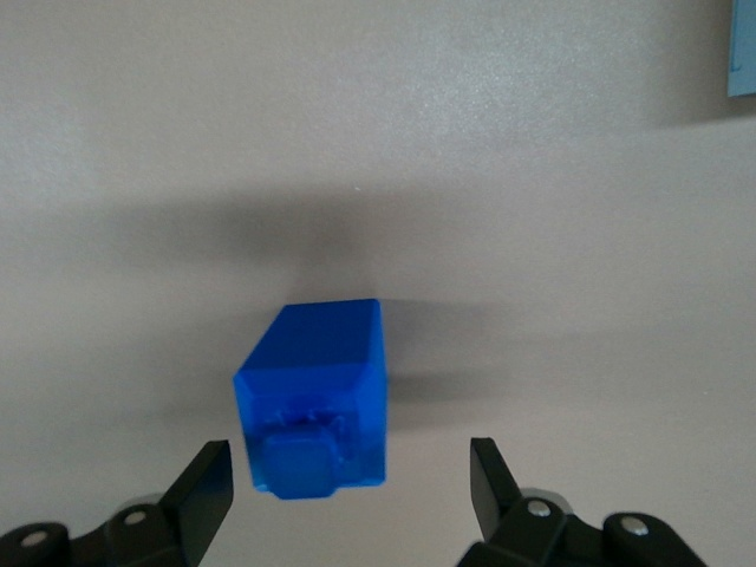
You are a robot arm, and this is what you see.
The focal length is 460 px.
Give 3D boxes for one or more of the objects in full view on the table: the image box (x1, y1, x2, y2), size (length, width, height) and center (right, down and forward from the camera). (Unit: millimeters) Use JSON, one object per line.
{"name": "blue plastic block", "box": [234, 299, 386, 500], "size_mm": [45, 42, 79], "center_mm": [-20, 37, 171]}

